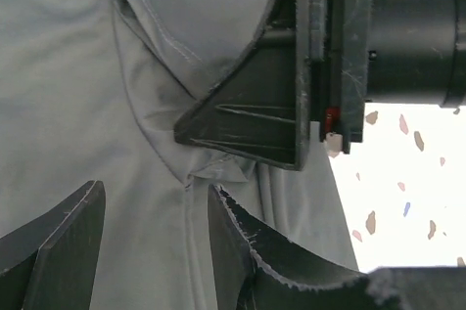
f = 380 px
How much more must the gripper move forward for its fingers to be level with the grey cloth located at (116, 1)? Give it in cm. 16.2
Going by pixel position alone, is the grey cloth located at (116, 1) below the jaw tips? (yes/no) no
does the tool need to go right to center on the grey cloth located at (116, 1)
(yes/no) no
